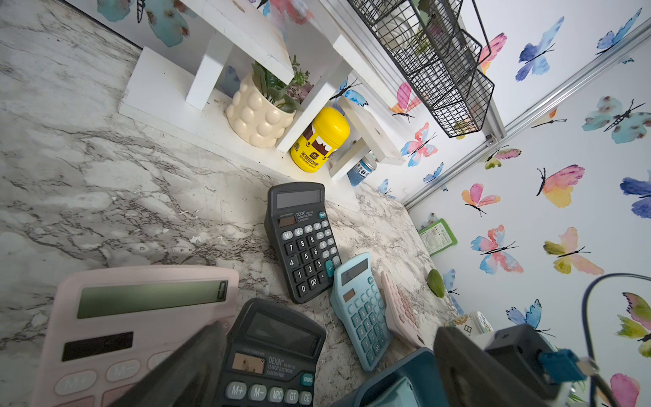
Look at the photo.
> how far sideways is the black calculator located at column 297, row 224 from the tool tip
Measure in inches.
1.7 inches left
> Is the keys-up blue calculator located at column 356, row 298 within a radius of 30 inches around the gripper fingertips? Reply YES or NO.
YES
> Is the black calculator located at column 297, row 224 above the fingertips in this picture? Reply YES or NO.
YES
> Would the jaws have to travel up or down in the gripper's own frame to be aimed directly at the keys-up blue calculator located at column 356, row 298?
Down
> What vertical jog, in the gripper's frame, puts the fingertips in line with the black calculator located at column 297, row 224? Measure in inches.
2.9 inches down
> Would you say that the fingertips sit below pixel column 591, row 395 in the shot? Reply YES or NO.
NO
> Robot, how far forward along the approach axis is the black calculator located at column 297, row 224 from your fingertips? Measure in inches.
8.3 inches
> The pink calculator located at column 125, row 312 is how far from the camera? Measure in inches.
6.4 inches
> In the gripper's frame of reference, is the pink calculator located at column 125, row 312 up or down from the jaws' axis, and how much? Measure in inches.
1.9 inches down
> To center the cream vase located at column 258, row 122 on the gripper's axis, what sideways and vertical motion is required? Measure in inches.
4.4 inches left; 1.4 inches up
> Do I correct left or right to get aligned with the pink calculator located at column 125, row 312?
Left
